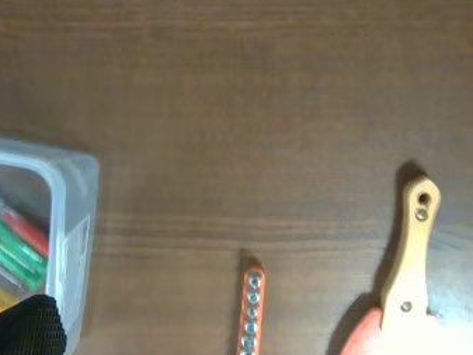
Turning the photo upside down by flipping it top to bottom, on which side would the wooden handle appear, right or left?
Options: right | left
right

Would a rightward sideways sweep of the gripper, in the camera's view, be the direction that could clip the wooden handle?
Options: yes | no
yes

